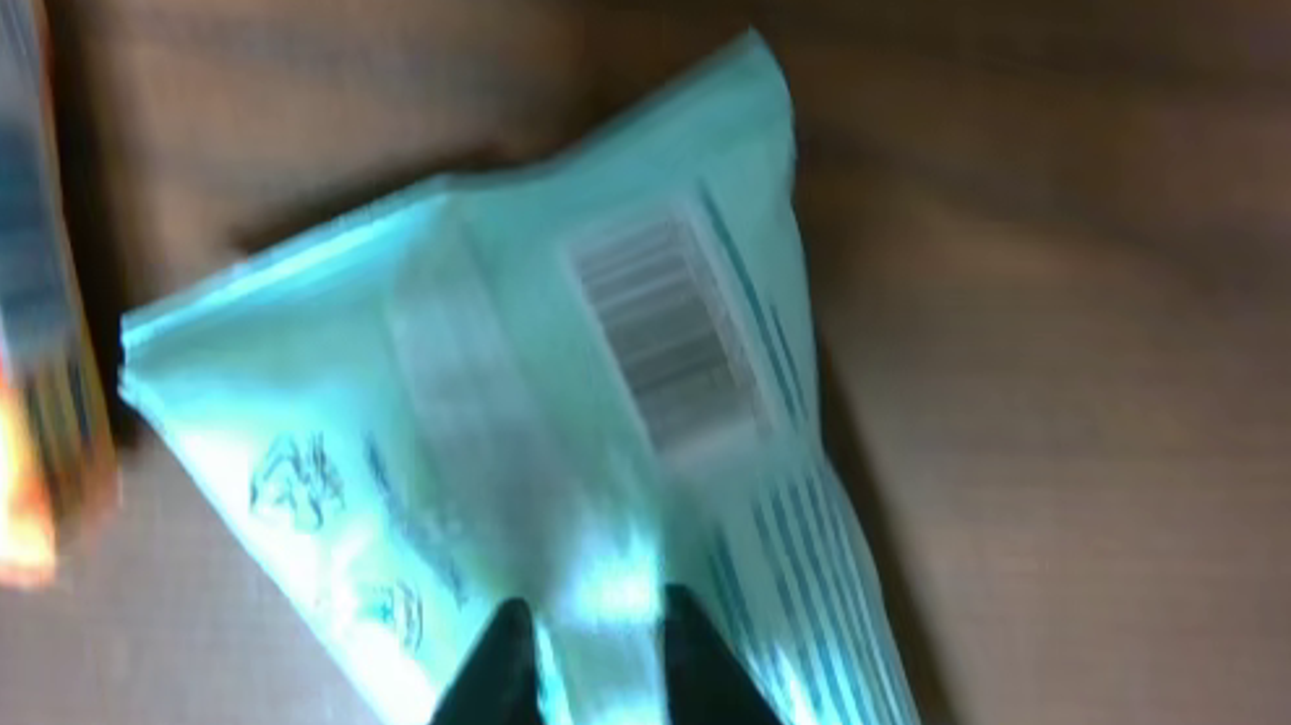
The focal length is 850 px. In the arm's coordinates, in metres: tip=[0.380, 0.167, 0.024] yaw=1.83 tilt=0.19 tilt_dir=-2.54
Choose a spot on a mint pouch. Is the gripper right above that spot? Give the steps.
Mint pouch: at (481, 400)
Going straight down, the gripper lands at: (576, 626)
Gap right in the image ≈ -0.013 m
Gap up in the image ≈ 0.026 m
Image right, in the arm's axes = (cos(yaw), sin(yaw)) = (cos(1.83), sin(1.83)) = (-0.256, 0.967)
Image up, in the arm's axes = (-sin(yaw), cos(yaw)) = (-0.967, -0.256)
Move = gap right × image right + gap up × image up = -0.013 × (-0.256, 0.967) + 0.026 × (-0.967, -0.256) = (-0.022, -0.019) m
Target = tip + move = (0.380, 0.167) + (-0.022, -0.019) = (0.358, 0.148) m
Length of the move = √((-0.022)² + (-0.019)²) = 0.029 m
Lined up (within 0.02 m)? 0.029 ≥ 0.02, so no
